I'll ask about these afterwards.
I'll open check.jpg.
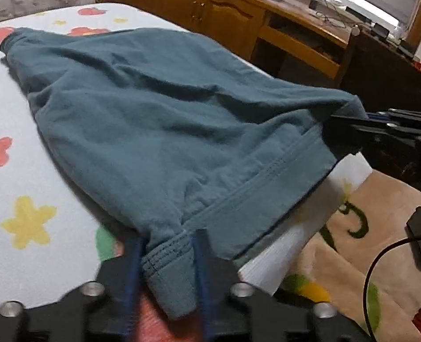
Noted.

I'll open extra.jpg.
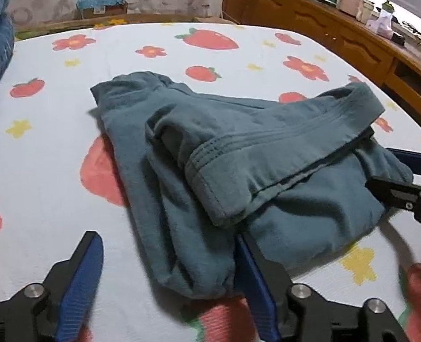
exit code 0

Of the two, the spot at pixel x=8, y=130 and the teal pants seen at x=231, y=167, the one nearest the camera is the teal pants seen at x=231, y=167.
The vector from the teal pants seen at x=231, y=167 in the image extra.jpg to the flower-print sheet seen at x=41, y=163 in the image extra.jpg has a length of 115 mm.
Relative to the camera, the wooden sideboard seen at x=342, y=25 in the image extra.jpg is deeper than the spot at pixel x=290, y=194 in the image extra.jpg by 1038 mm.
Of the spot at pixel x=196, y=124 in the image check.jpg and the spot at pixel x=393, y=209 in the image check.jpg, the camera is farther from the spot at pixel x=393, y=209 in the image check.jpg.
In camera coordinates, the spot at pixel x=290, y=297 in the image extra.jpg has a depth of 76 mm.
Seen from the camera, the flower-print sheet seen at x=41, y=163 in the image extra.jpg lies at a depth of 144 mm.
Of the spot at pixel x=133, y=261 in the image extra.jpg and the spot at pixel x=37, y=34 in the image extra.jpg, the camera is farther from the spot at pixel x=37, y=34 in the image extra.jpg.
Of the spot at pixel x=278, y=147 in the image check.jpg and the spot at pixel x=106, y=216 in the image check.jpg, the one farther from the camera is the spot at pixel x=278, y=147 in the image check.jpg.
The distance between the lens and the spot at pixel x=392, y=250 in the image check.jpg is 477 mm.
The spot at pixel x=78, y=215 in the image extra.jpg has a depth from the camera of 127 mm.
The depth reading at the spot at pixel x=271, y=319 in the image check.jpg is 68 mm.
